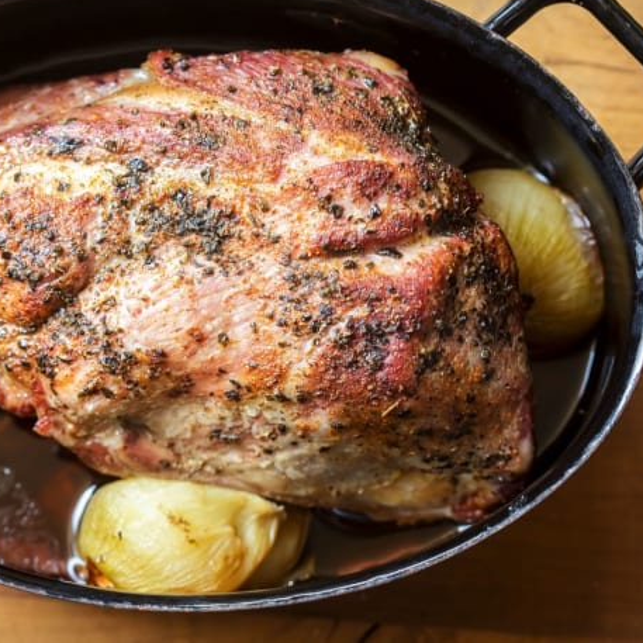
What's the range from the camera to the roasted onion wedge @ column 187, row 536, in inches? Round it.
21 inches
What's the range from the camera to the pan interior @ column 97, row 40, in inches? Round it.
23 inches
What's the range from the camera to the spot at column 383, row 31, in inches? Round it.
22 inches
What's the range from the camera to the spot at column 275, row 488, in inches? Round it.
22 inches
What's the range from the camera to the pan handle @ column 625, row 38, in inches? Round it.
21 inches
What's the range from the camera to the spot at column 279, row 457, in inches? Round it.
21 inches
